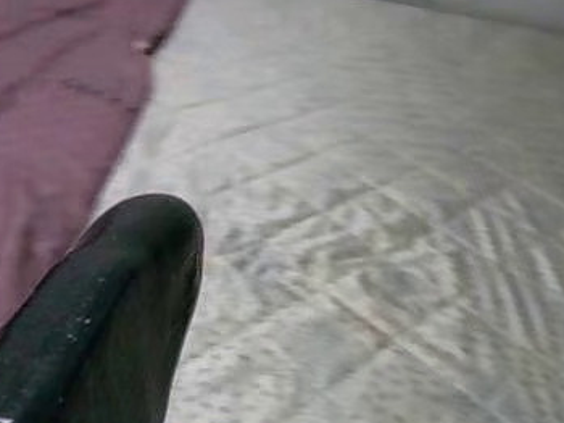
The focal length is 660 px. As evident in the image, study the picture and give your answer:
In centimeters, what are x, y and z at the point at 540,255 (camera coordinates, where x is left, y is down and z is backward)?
(-30.2, 5.3, -73.4)

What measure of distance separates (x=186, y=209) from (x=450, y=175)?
0.788m

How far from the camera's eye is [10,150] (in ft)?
2.371

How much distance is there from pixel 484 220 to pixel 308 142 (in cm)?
25.3

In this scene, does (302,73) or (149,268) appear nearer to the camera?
(149,268)

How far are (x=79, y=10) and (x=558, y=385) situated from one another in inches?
34.19

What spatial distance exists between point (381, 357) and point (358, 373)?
30 mm

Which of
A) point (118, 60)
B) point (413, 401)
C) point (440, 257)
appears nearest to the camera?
point (413, 401)

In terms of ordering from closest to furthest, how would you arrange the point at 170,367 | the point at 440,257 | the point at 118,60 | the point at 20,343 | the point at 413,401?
the point at 20,343, the point at 170,367, the point at 413,401, the point at 440,257, the point at 118,60

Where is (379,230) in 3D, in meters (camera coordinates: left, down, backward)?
(-0.111, 0.022, -0.737)

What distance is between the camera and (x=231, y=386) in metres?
0.544

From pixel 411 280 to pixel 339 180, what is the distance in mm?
187

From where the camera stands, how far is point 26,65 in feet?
2.901

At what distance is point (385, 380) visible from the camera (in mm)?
563

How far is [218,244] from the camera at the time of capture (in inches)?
26.99

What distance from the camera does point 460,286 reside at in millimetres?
675

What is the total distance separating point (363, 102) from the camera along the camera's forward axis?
0.988 meters

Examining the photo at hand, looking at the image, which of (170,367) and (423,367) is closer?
(170,367)

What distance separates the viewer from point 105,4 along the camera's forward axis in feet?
3.553

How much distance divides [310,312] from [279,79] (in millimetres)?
489

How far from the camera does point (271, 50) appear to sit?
1095 millimetres

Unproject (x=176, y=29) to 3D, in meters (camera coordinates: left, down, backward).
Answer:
(0.172, -0.299, -1.105)
